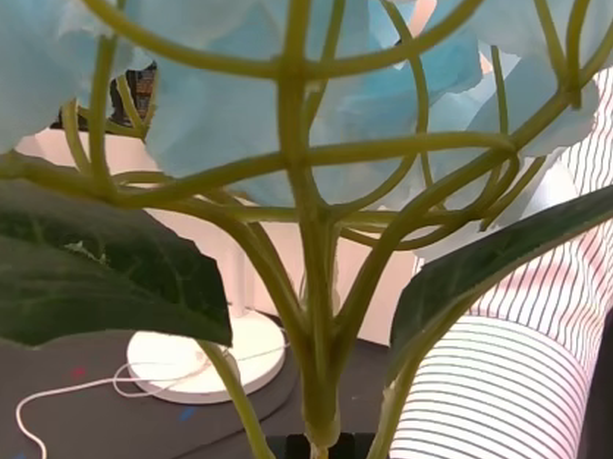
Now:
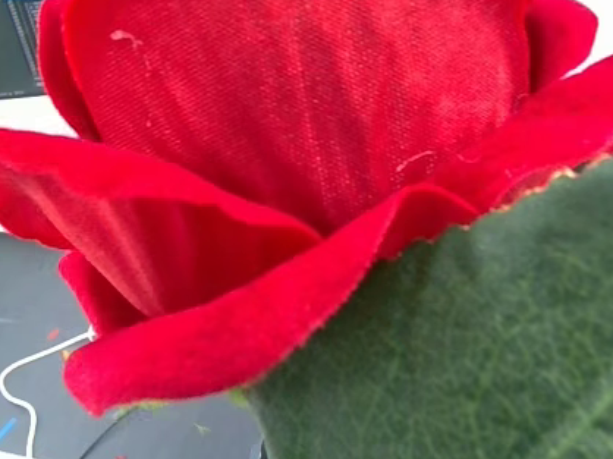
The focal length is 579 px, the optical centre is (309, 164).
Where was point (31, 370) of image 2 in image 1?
[50, 404]
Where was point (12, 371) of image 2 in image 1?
[30, 402]
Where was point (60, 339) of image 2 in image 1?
[84, 378]
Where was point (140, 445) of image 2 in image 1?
out of view
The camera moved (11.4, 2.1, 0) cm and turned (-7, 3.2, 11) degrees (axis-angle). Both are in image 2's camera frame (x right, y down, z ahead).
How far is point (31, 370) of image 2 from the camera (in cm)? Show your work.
Match in image 1: (50, 404)
Lens distortion: small
Without the rotation = (50, 404) rotated by (7, -3.2, -11) degrees = (67, 376)
Disparity in x = 67 - 31 = 36 px
Pixels from centre = 67 - 309 = -242 px
Depth = (focal length * move right - pixels from centre * move ahead) / disparity = (579 * 11.4 - (-242) * 0) / 36 = (6600.6 - 0) / 36 = 6600.6 / 36 = 183.4 cm
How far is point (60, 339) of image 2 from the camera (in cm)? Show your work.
Match in image 1: (84, 378)
Lens distortion: small
Without the rotation = (84, 378) rotated by (7, -3.2, -11) degrees = (94, 345)
Disparity in x = 94 - 60 = 34 px
Pixels from centre = 94 - 309 = -215 px
Depth = (focal length * move right - pixels from centre * move ahead) / disparity = (579 * 11.4 - (-215) * 0) / 34 = (6600.6 - 0) / 34 = 6600.6 / 34 = 194.1 cm
